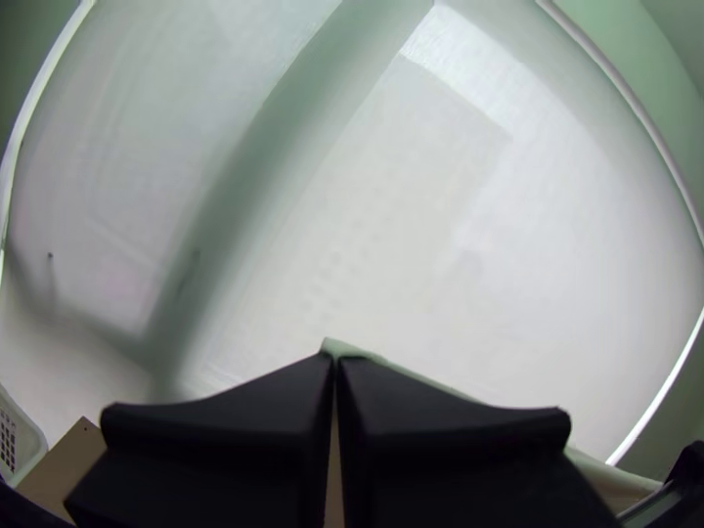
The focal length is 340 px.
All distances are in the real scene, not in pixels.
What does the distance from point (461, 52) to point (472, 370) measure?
563 millimetres

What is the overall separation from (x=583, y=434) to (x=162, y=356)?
103.4cm

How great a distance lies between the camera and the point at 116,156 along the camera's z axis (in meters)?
0.444

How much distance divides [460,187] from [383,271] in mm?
182

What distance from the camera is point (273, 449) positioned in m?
0.038

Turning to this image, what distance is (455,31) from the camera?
45.0 centimetres

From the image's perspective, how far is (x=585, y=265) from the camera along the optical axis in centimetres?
55.8

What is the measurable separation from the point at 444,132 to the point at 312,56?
0.236m

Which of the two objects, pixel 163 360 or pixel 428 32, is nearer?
pixel 428 32

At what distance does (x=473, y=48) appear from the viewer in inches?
18.03

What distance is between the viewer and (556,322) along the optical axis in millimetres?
579

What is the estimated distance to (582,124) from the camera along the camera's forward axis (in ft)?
1.632

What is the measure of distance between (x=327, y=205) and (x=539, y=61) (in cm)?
48.1

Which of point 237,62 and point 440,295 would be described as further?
point 440,295

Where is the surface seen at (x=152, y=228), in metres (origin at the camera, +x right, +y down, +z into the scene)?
(-0.323, -0.060, 0.477)

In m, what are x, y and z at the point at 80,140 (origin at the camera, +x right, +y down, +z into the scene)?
(-0.479, -0.226, 0.426)

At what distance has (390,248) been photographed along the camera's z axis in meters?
0.521

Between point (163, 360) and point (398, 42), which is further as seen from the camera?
point (163, 360)

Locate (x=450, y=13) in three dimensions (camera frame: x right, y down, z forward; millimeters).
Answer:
(174, -427, 441)

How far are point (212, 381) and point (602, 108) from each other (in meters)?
0.937

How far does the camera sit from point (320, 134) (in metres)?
0.474
